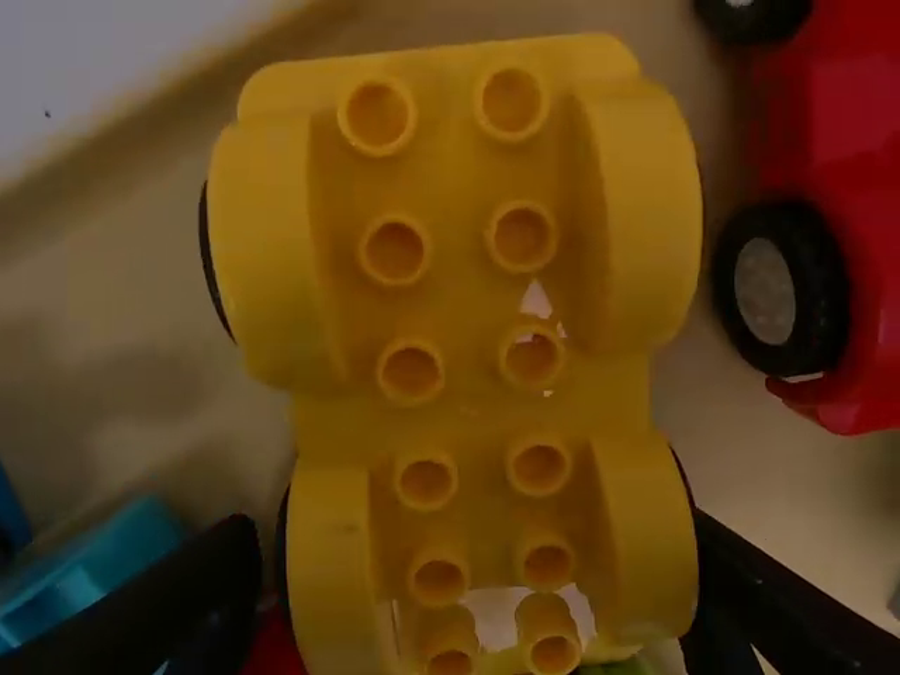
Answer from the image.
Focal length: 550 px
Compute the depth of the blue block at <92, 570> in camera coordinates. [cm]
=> 8.2 cm
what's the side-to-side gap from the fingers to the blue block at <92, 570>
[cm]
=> Left by 5.7 cm
